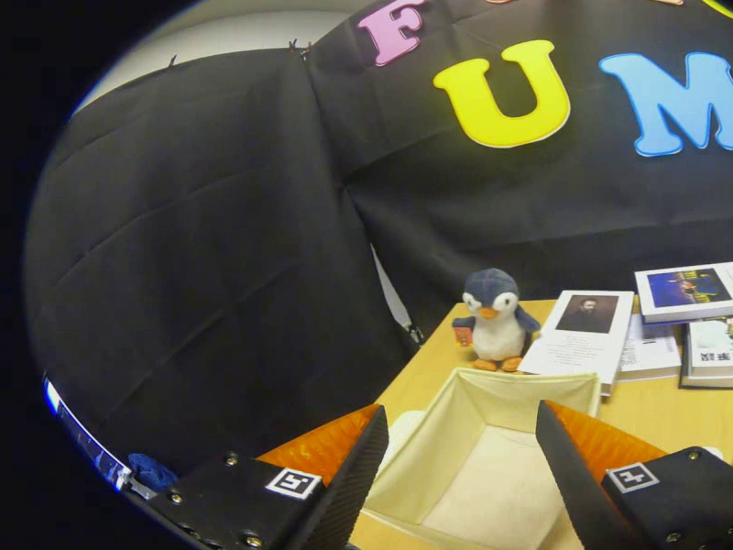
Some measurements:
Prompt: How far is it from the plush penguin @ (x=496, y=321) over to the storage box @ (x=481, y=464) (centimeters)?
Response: Close to 29.6 centimetres.

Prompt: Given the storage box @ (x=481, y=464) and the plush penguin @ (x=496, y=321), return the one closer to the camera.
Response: The storage box is in front.

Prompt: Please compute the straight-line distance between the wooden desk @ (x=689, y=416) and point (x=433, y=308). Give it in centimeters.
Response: About 96.2 centimetres.

